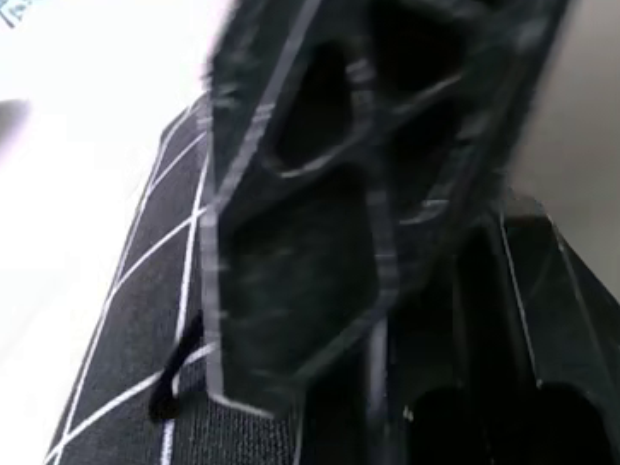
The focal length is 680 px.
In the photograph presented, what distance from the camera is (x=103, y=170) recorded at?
285 millimetres

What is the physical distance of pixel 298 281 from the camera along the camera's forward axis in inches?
2.61

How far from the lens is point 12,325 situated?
0.23 metres

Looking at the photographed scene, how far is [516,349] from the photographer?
0.06 m

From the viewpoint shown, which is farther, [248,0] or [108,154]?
[108,154]

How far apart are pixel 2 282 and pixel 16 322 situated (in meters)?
0.03

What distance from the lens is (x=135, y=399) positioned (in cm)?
10.6

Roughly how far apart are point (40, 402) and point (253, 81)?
0.513 ft

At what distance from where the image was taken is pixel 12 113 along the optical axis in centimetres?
41.2

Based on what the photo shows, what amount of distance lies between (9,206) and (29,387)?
13.1cm

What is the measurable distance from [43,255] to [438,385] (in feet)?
0.72

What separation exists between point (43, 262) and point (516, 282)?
0.21 meters

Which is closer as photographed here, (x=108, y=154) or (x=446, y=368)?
(x=446, y=368)

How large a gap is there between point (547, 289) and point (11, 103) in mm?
427

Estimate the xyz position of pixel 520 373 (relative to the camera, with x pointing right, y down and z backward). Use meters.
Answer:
(0.019, 0.013, -0.061)

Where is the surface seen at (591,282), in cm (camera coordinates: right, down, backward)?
(2.9, 0.5, -6.7)

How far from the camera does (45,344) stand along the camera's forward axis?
209 mm

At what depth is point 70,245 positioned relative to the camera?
0.815ft

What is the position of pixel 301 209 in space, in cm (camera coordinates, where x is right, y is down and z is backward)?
(-0.1, -0.2, -6.4)

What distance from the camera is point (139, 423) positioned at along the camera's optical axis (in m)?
0.10
